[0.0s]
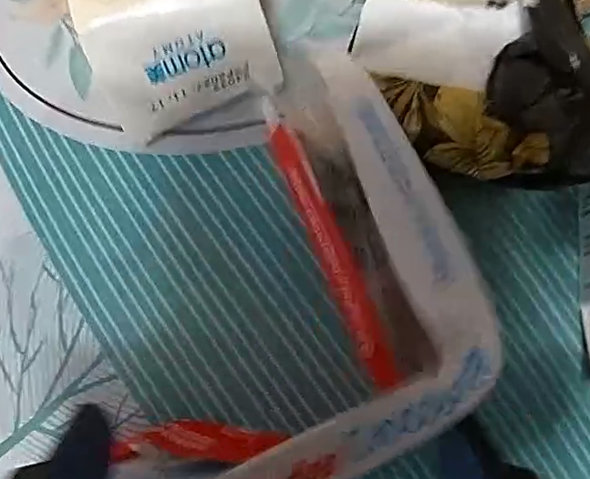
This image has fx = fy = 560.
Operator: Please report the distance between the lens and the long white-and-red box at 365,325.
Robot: Roughly 12 cm
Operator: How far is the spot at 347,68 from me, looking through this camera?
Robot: Roughly 14 cm
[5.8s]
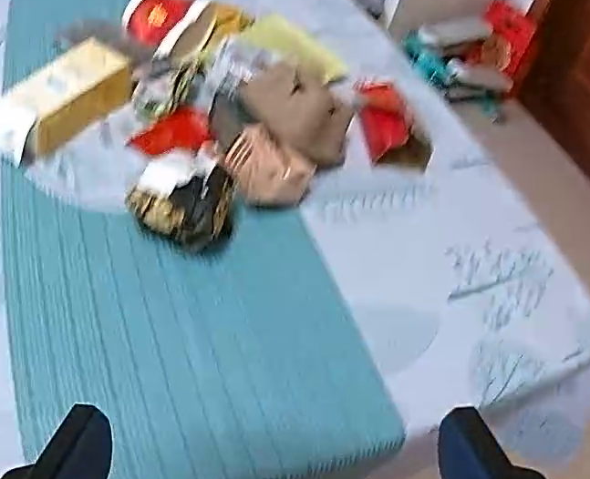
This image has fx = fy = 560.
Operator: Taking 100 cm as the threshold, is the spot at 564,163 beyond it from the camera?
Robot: Yes
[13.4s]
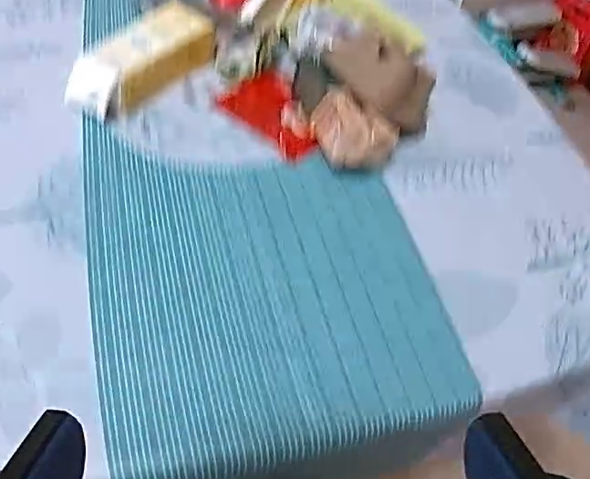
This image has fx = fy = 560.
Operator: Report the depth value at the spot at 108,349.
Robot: Roughly 32 cm
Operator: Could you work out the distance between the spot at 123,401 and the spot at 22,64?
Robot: Roughly 36 cm
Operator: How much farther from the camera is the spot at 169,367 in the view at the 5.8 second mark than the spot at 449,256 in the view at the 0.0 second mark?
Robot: 23 cm
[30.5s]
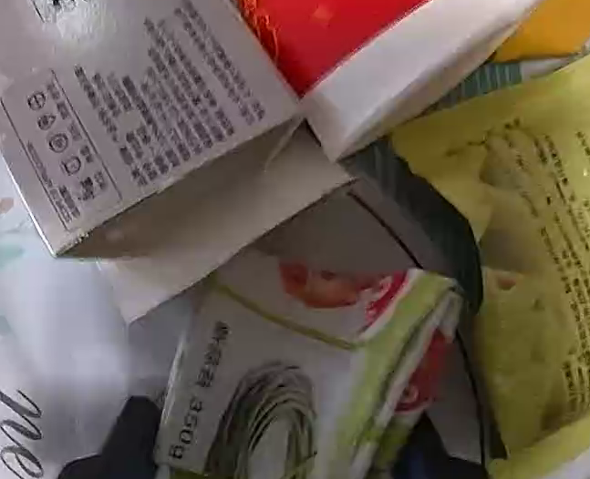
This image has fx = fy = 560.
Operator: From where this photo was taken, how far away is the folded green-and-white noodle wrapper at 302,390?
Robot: Roughly 11 cm
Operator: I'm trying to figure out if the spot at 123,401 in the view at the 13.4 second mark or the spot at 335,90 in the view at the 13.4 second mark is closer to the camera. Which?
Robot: The spot at 123,401 in the view at the 13.4 second mark
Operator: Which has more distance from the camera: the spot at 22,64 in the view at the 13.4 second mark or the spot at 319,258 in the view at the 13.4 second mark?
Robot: The spot at 22,64 in the view at the 13.4 second mark
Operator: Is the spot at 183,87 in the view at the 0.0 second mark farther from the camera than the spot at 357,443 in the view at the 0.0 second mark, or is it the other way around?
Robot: The spot at 183,87 in the view at the 0.0 second mark
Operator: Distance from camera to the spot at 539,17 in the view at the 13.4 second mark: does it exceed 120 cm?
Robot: Yes
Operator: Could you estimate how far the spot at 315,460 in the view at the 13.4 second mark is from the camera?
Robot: Roughly 32 cm
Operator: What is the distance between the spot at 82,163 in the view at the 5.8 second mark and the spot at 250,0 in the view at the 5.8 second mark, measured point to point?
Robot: Roughly 39 cm
